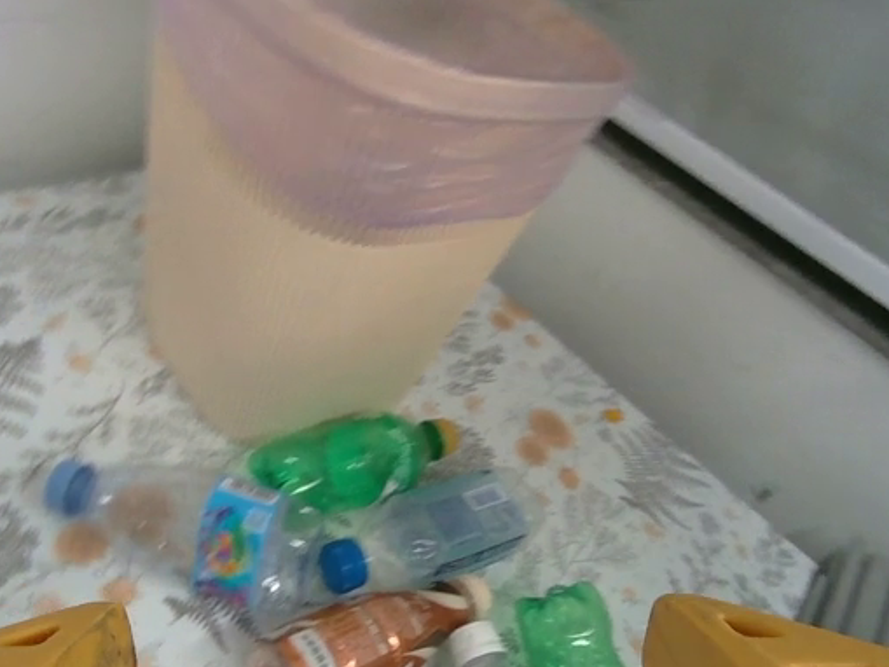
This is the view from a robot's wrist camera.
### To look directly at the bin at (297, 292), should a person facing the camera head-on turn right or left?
right

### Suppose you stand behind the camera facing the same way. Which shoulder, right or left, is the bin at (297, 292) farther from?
right

